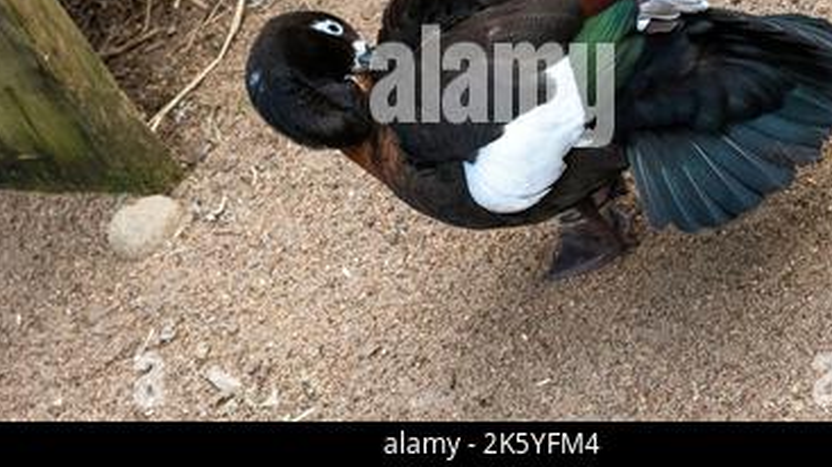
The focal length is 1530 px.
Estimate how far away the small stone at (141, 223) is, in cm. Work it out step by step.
Edges: (106, 226), (180, 226)
Physical size ≈ 17.6 cm
Size in the image = 180 − 106 = 74 px
Distance = focal length × physical size / size in the image = 1530 × 17.6 / 74 = 363.9 cm
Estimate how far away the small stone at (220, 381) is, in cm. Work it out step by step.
Edges: (204, 371), (239, 393)
Physical size ≈ 8.8 cm
Size in the image = √((239 − 204)² + (393 − 371)²) = 41 px
Distance = focal length × physical size / size in the image = 1530 × 8.8 / 41 = 328.4 cm
